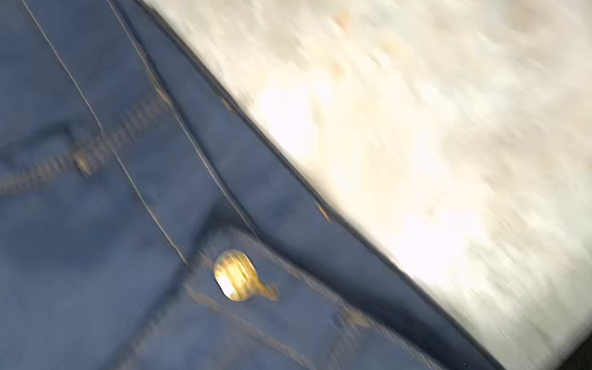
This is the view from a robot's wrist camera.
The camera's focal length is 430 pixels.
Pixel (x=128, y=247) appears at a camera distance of 22 cm.
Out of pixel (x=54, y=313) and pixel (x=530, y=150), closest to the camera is pixel (x=54, y=313).
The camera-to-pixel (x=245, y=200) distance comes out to 24 cm.
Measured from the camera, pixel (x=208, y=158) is 23 cm away.
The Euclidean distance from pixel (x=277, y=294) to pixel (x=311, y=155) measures 7 cm.
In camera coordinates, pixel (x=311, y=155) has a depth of 24 cm.
